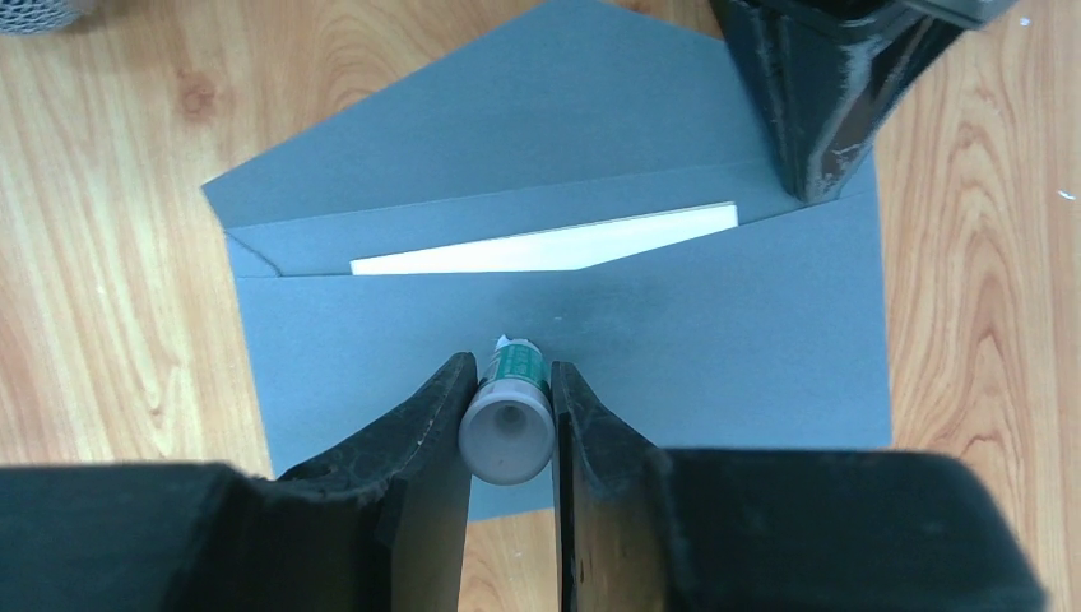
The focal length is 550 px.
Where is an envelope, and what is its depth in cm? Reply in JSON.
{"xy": [575, 124], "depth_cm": 18.0}
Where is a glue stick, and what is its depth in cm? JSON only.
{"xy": [507, 427], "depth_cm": 11.4}
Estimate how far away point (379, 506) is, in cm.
6.0
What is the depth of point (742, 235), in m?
0.19
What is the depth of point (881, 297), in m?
0.20
